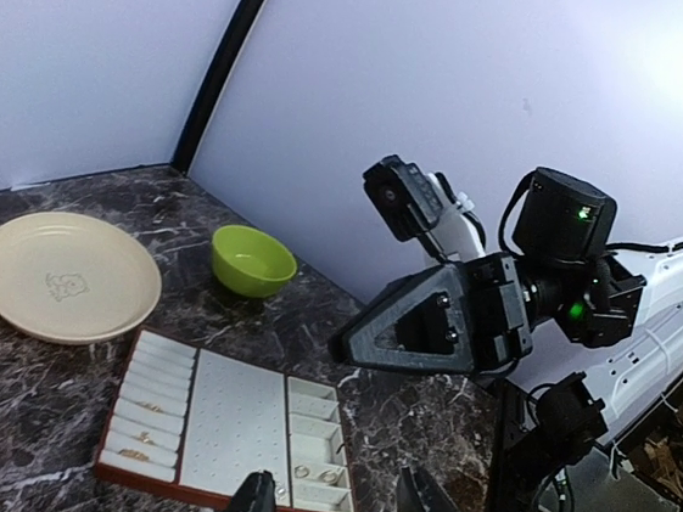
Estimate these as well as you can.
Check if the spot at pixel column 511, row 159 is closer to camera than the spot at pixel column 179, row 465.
no
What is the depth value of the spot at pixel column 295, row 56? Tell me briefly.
Estimated at 66.9 centimetres.
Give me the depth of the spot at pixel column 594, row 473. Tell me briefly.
That's 54.2 centimetres.
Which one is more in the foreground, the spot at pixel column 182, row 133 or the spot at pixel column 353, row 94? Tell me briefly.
I'd say the spot at pixel column 353, row 94.
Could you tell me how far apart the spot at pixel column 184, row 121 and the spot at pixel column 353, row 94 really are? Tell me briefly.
About 33.4 centimetres, straight-line.
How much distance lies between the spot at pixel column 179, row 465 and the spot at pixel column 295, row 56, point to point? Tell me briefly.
Roughly 64.5 centimetres in a straight line.
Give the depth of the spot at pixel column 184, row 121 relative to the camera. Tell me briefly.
Around 73.9 centimetres.
